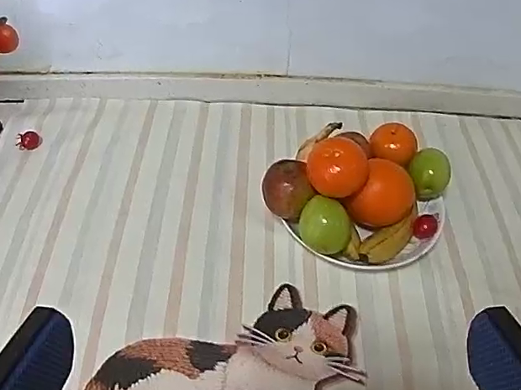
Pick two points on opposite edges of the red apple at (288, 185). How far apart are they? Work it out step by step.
True size ≈ 6.4 cm
Edge pixels: (270, 211), (304, 163)
Size in the image = √((304 − 270)² + (211 − 163)²) = 59 px
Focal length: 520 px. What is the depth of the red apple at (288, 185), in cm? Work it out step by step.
Depth = focal length × true size / size in the image = 520 × 6.4 / 59 = 56.4 cm
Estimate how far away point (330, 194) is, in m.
0.530
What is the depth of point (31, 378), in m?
0.092
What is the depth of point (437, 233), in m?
0.576
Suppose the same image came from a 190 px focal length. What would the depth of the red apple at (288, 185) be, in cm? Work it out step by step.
Depth = focal length × true size / size in the image = 190 × 6.4 / 59 = 20.6 cm
